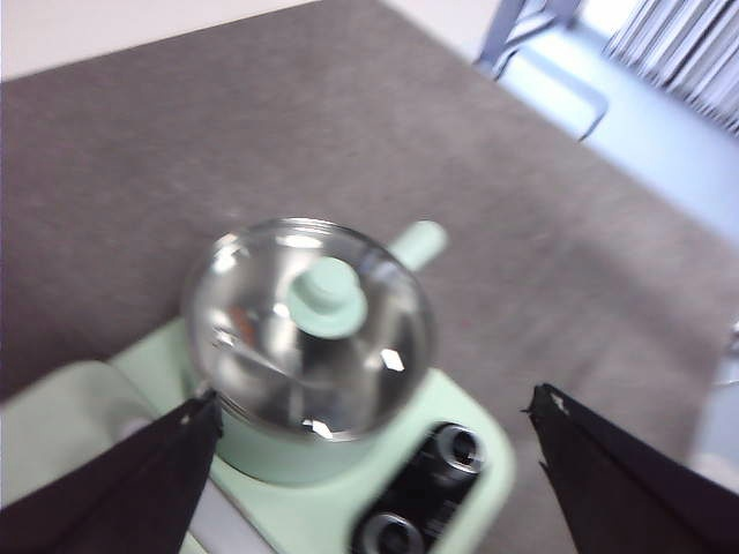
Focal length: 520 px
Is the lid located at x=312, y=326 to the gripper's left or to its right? Left, as far as I can tell.
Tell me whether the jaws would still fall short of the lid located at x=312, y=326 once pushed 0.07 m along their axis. Yep
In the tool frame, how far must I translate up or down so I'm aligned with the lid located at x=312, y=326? You'd move 0.062 m down.
